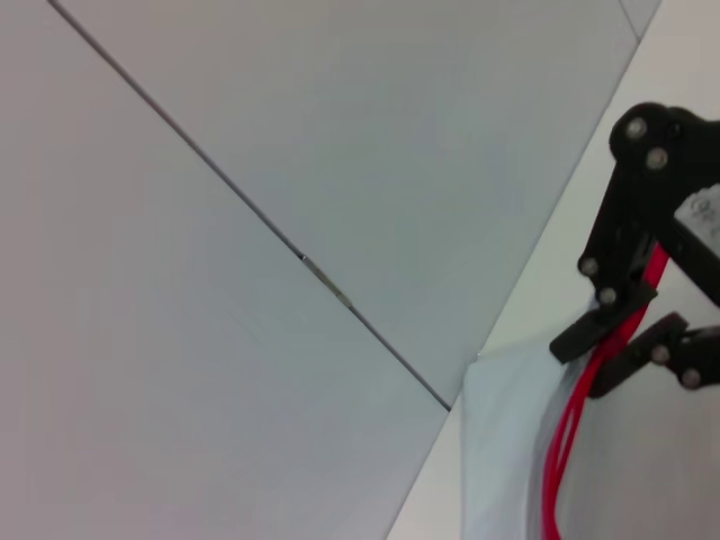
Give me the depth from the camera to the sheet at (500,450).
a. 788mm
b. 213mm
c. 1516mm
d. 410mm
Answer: d. 410mm
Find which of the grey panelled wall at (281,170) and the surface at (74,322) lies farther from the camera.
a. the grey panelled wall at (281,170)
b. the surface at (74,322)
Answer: a. the grey panelled wall at (281,170)
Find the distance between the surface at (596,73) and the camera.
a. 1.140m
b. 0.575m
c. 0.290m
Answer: b. 0.575m
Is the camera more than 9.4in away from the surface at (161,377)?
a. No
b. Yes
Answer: b. Yes
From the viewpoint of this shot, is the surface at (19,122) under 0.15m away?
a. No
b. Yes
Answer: a. No
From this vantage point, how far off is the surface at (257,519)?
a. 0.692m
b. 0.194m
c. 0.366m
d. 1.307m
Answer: c. 0.366m
